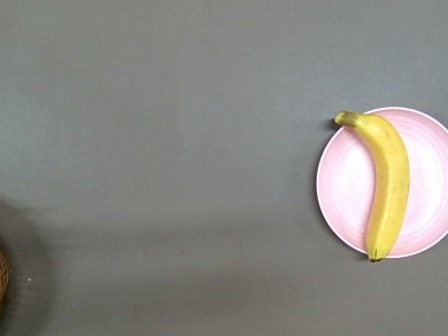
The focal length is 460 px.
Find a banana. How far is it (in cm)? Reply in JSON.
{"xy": [383, 183], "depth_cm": 58.3}
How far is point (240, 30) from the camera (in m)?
0.61
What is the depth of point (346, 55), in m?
0.61
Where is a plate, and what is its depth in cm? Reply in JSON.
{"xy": [436, 183], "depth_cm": 60.5}
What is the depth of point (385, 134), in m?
0.57
